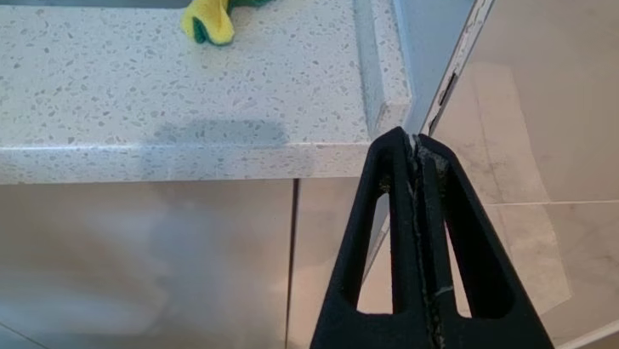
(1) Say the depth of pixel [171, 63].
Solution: 12.3 inches
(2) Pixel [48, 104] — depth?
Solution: 11.7 inches
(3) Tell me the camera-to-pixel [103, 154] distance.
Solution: 11.3 inches
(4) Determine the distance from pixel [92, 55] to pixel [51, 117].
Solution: 1.7 inches
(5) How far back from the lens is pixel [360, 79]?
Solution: 12.3 inches
